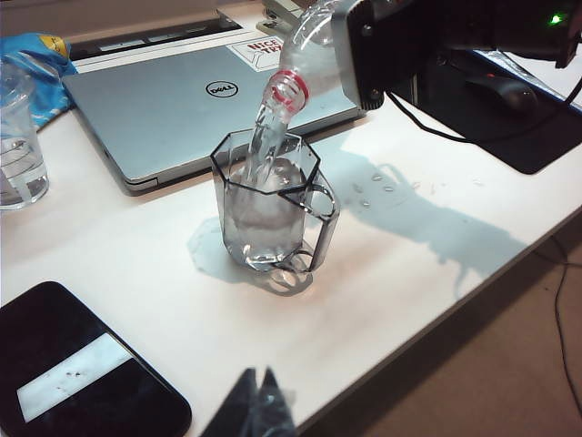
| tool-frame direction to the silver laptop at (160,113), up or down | Down. |
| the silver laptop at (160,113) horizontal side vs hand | Left. |
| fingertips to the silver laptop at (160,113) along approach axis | 41 centimeters. |
